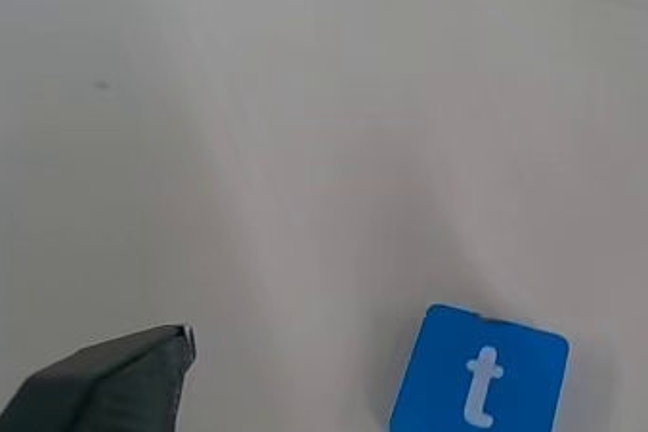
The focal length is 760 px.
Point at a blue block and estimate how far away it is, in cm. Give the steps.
Location: (478, 396)
Endpoints: (406, 374), (554, 413)
Size in pixels = √((554 − 406)² + (413 − 374)²) = 153 px
True size ≈ 3.3 cm
Distance = focal length × true size ÷ size in pixels = 760 × 3.3 ÷ 153 = 16.4 cm
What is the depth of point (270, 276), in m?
0.188
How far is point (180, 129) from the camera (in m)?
0.213
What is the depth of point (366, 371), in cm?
17.6
